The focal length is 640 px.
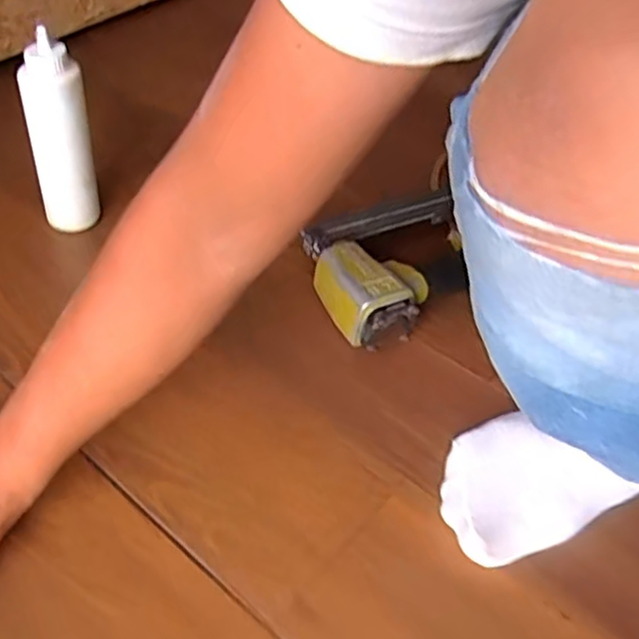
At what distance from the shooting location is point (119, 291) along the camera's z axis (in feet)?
1.23

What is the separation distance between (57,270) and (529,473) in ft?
1.60

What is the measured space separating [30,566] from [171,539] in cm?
10.6

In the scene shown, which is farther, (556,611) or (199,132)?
(556,611)

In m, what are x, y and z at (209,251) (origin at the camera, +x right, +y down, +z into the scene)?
(-0.067, -0.039, 0.370)

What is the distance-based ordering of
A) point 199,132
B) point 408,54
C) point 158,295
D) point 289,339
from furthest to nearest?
1. point 289,339
2. point 158,295
3. point 199,132
4. point 408,54

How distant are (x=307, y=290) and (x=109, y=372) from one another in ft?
0.95

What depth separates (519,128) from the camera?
218 millimetres

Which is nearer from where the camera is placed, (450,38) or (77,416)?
(450,38)

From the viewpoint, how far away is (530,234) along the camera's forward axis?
0.23m

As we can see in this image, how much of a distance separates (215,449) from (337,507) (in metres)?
0.11

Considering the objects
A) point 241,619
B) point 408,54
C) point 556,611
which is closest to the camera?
point 408,54

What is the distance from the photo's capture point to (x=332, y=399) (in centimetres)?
65.5

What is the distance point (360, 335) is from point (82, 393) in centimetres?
29.1

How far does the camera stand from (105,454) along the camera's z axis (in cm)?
50.4

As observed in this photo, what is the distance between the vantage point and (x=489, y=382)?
636 millimetres

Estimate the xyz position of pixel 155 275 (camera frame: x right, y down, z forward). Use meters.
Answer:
(-0.100, -0.026, 0.372)

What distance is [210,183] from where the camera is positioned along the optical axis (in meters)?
0.33

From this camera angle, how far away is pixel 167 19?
3.695ft

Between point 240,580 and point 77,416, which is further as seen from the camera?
point 240,580

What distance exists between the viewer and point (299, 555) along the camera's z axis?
472mm

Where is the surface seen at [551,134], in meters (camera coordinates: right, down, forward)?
(0.064, -0.053, 0.208)

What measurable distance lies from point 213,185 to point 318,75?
8.2cm
